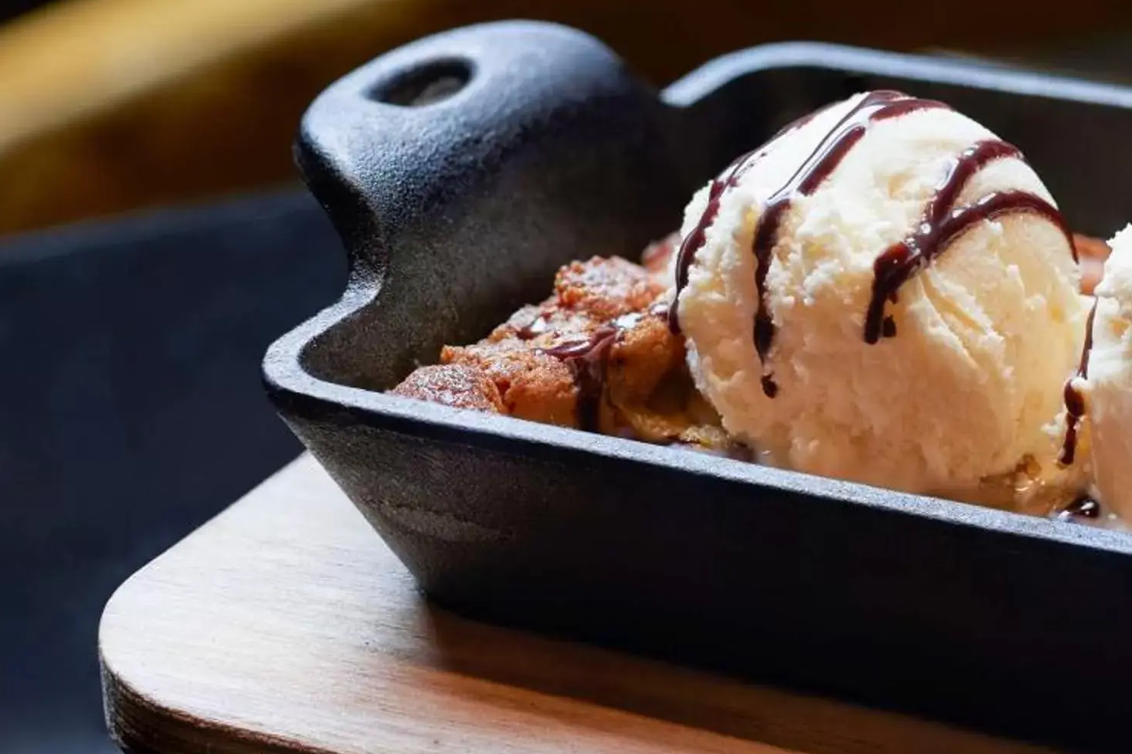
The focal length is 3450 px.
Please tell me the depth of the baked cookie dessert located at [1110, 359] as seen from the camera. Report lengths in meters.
0.401 m.

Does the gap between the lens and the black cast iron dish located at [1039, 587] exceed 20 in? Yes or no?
No.

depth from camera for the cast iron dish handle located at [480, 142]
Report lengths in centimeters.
44.6 cm.

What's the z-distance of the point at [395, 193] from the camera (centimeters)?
43.1 cm.

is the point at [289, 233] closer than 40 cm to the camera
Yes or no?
No.

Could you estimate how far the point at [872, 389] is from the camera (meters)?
0.413 m.

